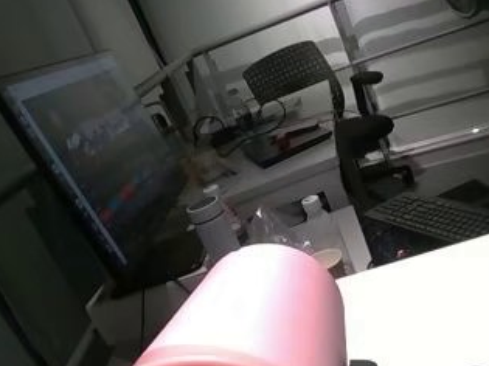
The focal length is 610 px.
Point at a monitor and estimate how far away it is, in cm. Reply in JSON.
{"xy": [83, 123], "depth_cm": 110.6}
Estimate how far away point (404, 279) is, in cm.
72.9
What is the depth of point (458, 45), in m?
3.14
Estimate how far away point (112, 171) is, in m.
1.13
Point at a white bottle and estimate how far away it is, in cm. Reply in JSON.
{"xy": [320, 227], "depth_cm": 115.2}
